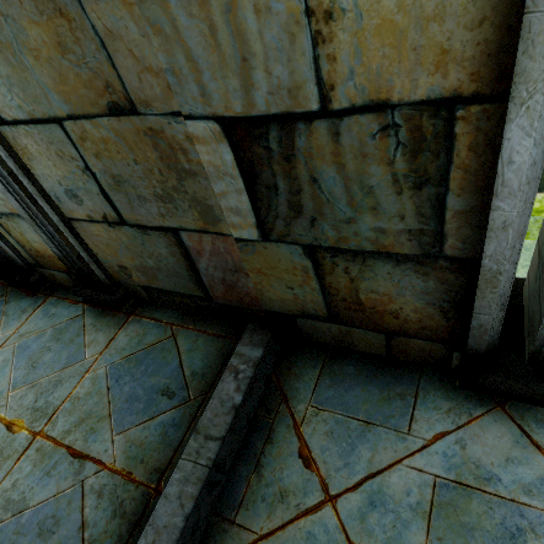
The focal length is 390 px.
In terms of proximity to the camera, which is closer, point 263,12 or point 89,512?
point 263,12

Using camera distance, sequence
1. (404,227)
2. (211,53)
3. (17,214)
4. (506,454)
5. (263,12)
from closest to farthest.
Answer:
(263,12), (211,53), (404,227), (506,454), (17,214)

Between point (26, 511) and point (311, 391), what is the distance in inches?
64.6

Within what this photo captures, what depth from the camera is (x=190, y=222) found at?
2062mm

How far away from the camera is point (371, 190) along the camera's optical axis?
146 centimetres

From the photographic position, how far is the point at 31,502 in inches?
86.4

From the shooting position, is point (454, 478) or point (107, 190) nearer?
point (454, 478)

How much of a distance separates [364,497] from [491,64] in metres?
1.77

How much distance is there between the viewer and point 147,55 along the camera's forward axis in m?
1.43

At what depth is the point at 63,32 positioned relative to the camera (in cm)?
150

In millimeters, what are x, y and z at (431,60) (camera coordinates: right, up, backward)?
(445, 587, -1063)

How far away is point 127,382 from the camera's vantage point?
102 inches

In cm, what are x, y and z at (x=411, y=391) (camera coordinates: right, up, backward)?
(75, -63, -207)

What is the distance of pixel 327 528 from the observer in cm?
175

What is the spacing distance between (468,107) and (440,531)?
1654 mm

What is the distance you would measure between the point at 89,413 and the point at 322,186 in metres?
2.04

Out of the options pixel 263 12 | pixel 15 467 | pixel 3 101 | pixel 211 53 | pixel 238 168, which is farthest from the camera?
pixel 15 467

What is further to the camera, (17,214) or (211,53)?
(17,214)

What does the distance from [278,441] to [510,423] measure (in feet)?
3.74

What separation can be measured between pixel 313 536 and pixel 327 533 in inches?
2.4

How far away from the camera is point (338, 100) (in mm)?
1254

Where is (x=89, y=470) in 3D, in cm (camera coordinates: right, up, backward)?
(-100, -110, -224)

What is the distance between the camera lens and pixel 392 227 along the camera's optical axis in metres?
1.55
